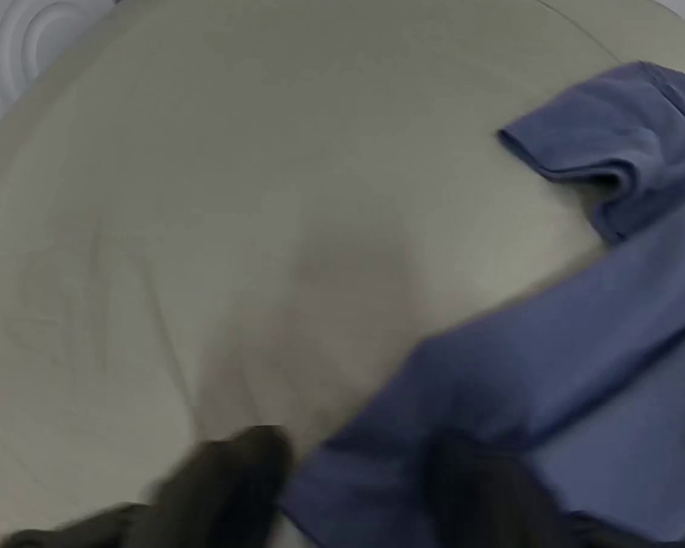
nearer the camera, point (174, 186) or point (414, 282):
point (414, 282)
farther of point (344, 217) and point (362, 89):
point (362, 89)
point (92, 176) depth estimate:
192 mm
